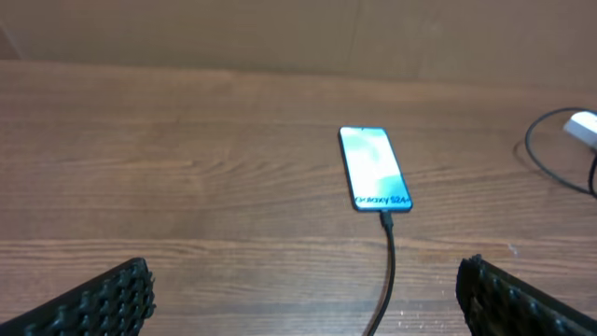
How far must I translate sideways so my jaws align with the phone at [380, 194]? right 103 millimeters
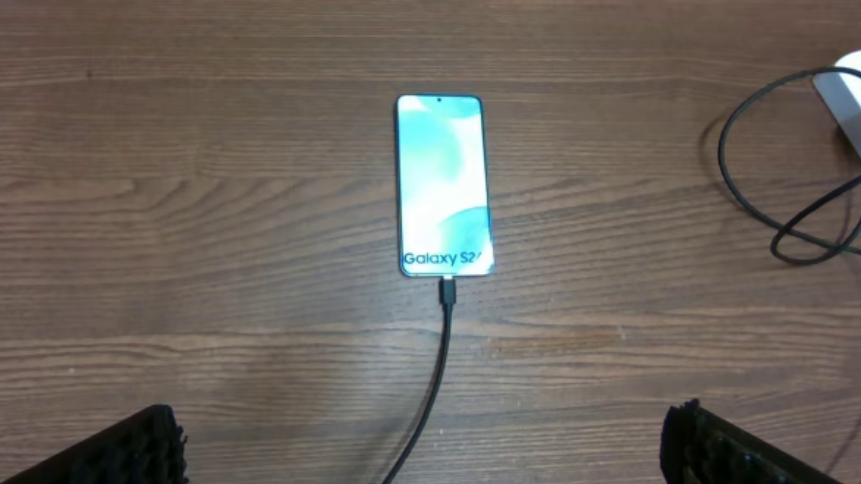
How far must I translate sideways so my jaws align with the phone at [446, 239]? right 27 millimeters
